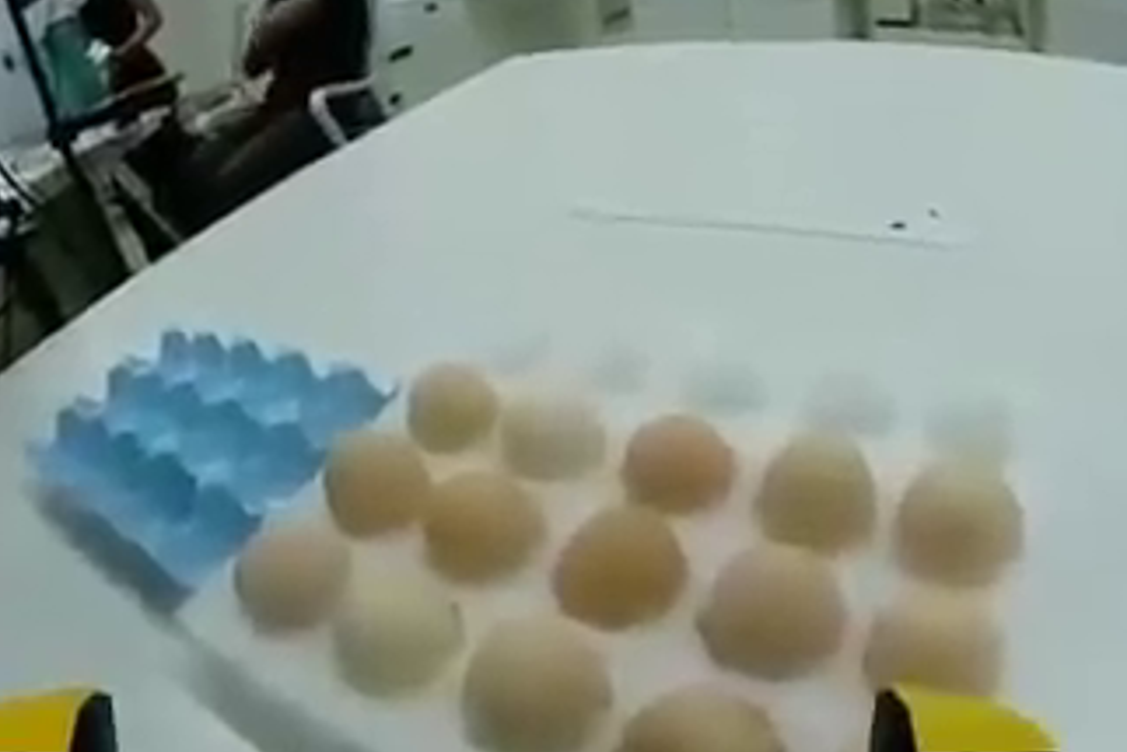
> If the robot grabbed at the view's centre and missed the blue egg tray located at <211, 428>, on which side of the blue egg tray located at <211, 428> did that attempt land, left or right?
right
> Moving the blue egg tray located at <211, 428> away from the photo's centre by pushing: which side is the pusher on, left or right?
right
